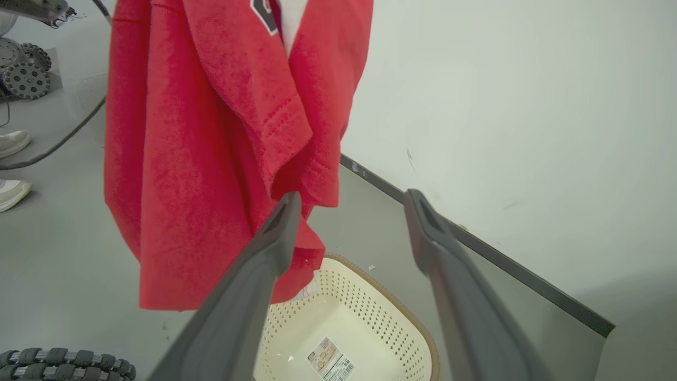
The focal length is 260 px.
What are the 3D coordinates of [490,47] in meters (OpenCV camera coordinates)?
(0.253, -0.239, 0.430)

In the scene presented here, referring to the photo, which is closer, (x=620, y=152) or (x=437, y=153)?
(x=620, y=152)

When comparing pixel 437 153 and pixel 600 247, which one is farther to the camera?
pixel 437 153

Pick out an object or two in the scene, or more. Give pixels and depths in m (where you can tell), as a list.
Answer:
- basket (370, 323): 0.468 m
- draped garment (201, 137)

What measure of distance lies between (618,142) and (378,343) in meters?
0.483

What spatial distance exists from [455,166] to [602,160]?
0.246m

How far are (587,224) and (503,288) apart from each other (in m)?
0.242

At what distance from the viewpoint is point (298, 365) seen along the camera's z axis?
481 mm

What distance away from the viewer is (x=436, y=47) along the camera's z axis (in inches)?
19.90

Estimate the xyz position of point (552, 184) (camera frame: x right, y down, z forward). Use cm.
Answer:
(36.0, -0.9, 43.0)

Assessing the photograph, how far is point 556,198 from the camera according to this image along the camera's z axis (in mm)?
434

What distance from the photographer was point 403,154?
0.686m

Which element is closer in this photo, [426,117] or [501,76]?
[501,76]

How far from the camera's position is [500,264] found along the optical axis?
1.875 ft

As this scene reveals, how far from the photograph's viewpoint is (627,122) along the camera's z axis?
1.073 feet

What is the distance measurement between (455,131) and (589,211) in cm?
26.2

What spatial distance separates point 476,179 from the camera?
54.3cm

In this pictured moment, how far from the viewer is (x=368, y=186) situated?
0.828 m
